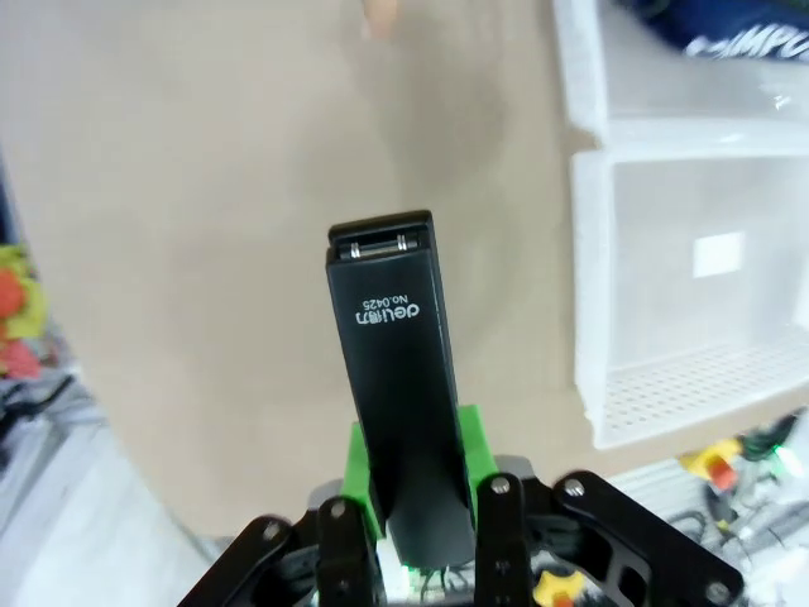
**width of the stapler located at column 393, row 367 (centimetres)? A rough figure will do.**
I'd say 3 cm.

